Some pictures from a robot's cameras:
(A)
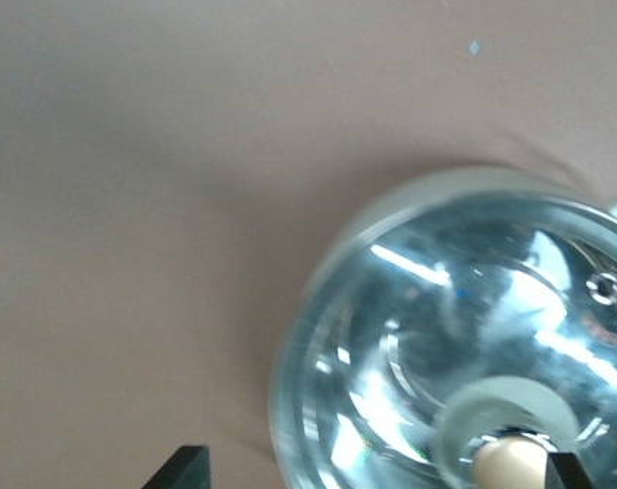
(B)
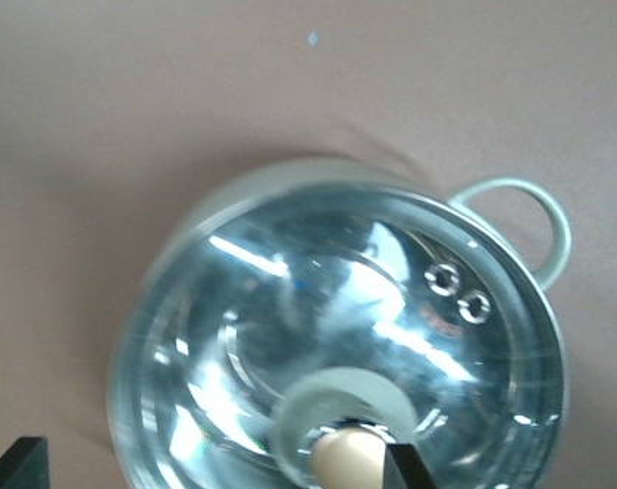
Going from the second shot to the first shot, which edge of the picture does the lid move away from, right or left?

left

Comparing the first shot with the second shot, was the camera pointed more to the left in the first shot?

yes

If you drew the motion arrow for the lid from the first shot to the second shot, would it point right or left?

left

